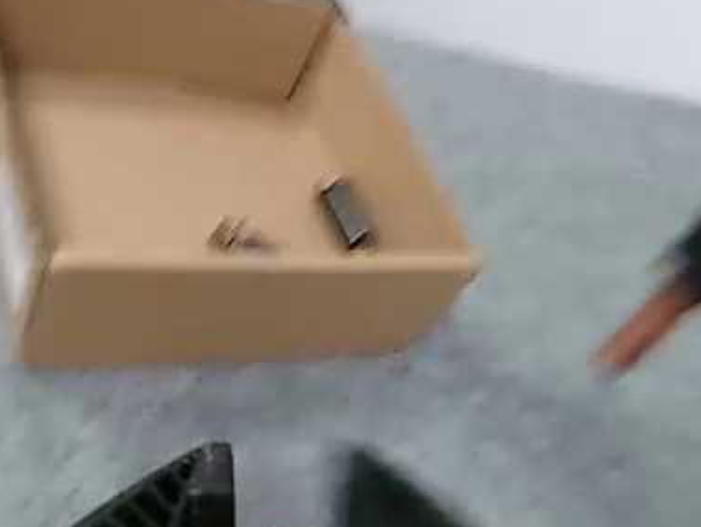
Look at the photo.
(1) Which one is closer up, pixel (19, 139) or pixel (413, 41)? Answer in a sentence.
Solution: The nearer to the camera, of pixel (19, 139) and pixel (413, 41), is pixel (19, 139).
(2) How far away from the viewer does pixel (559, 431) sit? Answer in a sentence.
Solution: Pixel (559, 431) is at a depth of 40.2 centimetres.
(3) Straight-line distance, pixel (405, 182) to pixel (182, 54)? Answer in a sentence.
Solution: The segment joining pixel (405, 182) and pixel (182, 54) has a length of 14.2 centimetres.
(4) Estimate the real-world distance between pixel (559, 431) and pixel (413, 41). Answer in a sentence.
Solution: The distance from pixel (559, 431) to pixel (413, 41) is 32.1 centimetres.
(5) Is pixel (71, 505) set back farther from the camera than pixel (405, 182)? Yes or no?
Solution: no
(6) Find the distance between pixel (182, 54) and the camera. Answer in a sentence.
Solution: Pixel (182, 54) lies at roughly 44.5 centimetres from the camera.
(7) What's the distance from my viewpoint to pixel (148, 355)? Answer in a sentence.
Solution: From the look of it, pixel (148, 355) is 32.6 centimetres from the camera.
